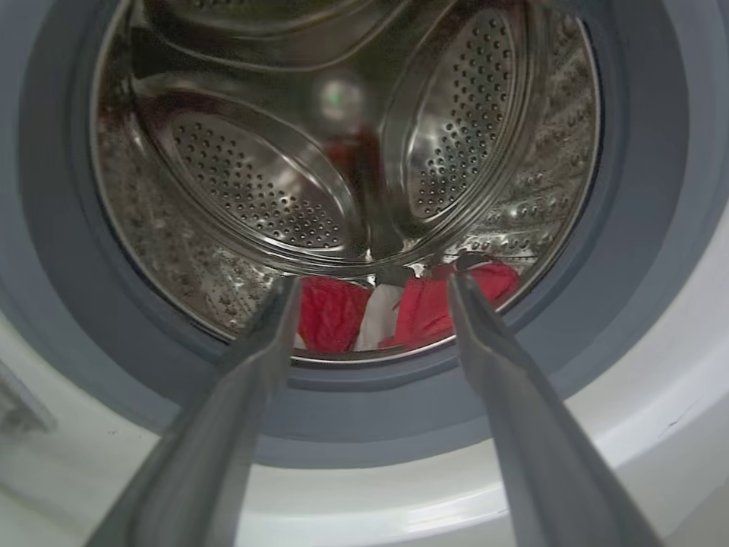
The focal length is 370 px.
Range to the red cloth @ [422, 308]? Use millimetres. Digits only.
370
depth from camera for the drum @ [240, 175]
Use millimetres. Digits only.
544
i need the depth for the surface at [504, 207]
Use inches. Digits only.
21.0
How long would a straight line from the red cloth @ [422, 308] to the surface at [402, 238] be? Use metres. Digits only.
0.273
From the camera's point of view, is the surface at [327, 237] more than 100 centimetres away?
No
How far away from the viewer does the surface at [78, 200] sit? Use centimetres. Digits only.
20.5
